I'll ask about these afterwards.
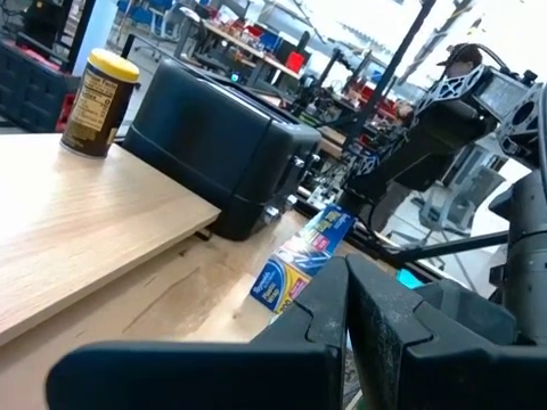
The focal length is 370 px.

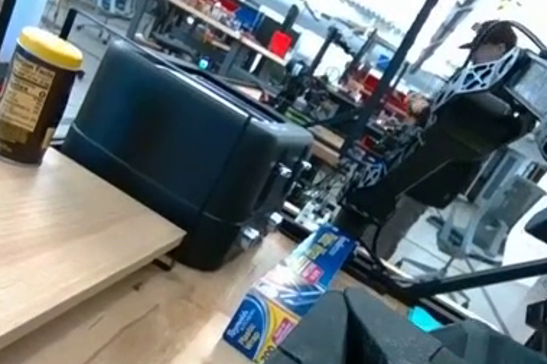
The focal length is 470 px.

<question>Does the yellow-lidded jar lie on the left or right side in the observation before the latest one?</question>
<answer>left</answer>
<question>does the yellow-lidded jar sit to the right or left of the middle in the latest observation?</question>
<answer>left</answer>
